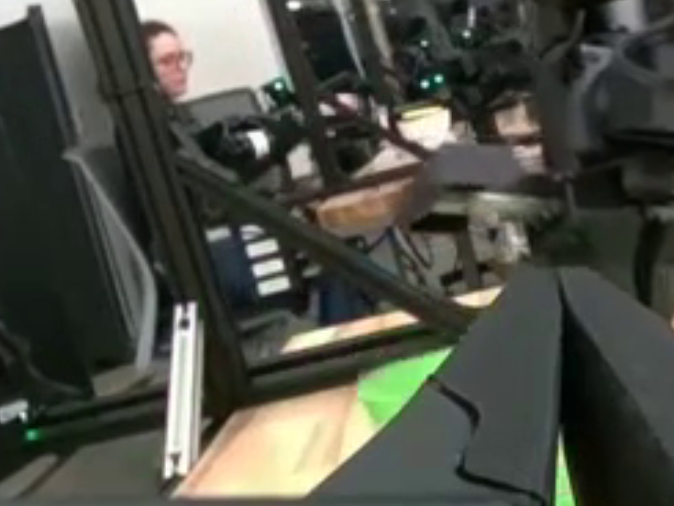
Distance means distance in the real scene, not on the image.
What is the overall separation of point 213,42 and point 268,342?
2.896 metres

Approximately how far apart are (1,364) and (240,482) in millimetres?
326

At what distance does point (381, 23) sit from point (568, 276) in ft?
11.655

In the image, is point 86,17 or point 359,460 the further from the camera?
point 86,17

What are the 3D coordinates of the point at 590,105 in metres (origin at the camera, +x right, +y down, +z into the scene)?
(0.101, -0.059, 0.344)

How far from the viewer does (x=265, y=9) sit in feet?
10.668

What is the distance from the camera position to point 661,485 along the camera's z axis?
0.067 m

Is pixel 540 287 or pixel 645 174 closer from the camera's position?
pixel 540 287

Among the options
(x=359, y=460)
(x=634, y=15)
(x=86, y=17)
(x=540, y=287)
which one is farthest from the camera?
(x=86, y=17)

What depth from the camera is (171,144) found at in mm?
784

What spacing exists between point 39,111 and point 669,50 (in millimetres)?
3588

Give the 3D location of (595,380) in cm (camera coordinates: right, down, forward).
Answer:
(2.5, 1.2, 8.4)

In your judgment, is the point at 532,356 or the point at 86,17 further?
the point at 86,17

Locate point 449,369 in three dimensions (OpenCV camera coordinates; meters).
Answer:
(0.010, 0.010, 0.079)

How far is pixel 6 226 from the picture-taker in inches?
135.20

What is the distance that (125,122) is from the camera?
2.573 feet

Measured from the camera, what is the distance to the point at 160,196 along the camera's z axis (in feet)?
2.592

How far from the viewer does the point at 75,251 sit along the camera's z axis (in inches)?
148.96

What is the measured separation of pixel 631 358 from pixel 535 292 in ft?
0.062

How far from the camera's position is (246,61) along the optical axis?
142.27 inches

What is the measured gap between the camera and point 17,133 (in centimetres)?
367.5

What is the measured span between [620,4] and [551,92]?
0.046m

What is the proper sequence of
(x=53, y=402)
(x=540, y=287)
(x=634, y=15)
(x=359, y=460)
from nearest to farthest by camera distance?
1. (x=359, y=460)
2. (x=540, y=287)
3. (x=634, y=15)
4. (x=53, y=402)
